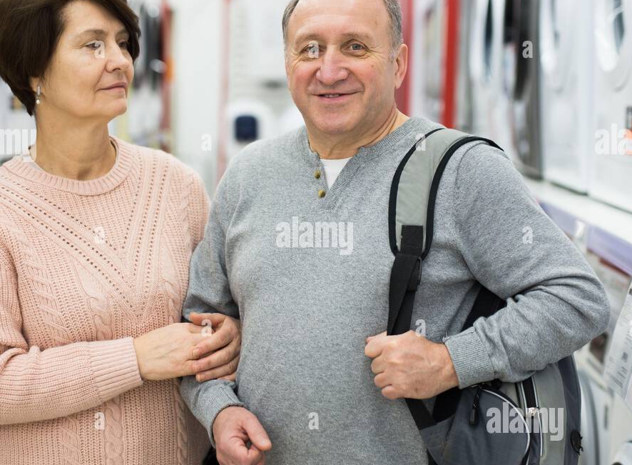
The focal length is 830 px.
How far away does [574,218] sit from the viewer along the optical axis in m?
2.05

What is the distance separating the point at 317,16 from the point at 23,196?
530mm

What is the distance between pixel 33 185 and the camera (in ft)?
4.33

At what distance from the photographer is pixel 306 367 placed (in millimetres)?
1196

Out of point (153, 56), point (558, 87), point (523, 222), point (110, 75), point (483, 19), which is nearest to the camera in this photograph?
point (523, 222)

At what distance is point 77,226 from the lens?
1312 millimetres

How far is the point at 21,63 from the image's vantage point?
1313 mm

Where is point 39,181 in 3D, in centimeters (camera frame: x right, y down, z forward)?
(-44, -8, 133)

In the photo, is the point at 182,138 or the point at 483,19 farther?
the point at 182,138

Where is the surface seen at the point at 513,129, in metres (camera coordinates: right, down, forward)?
(0.77, -0.40, 3.29)

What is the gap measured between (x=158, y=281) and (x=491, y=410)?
56cm

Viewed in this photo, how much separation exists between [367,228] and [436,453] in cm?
33

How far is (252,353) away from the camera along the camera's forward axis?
1253 millimetres

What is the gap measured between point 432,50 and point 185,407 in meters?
4.54

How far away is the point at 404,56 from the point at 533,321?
462 mm

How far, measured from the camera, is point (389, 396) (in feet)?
3.66

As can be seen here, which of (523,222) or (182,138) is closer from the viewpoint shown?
(523,222)

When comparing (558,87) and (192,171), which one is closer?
(192,171)

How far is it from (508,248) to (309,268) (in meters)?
0.28

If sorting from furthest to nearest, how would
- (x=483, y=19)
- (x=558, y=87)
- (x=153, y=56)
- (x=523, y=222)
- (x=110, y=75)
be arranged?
(x=153, y=56)
(x=483, y=19)
(x=558, y=87)
(x=110, y=75)
(x=523, y=222)

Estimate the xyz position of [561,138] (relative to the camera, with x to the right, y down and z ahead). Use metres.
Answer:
(0.78, -0.30, 2.67)

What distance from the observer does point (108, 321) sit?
130 cm

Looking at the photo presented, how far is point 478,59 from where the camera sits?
14.0 feet
